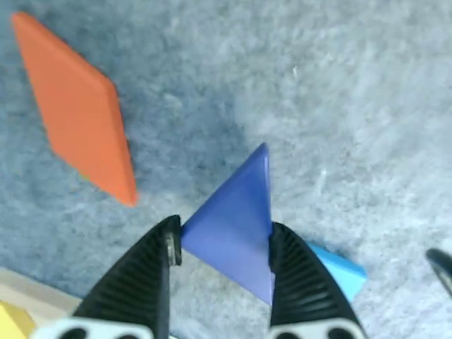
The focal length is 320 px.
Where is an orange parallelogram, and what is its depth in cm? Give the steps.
Pixel: (78, 106)
Edge pixels: (43, 119), (117, 95)
Size in the image = √((117 − 43)² + (119 − 95)²) = 78 px
Physical size ≈ 2.7 cm
Depth = focal length × physical size ÷ size in the image = 320 × 2.7 ÷ 78 = 11.1 cm
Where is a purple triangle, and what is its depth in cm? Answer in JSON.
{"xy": [236, 226], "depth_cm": 11.2}
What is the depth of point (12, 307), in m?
0.156
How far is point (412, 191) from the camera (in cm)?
13.2
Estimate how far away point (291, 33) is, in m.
0.109
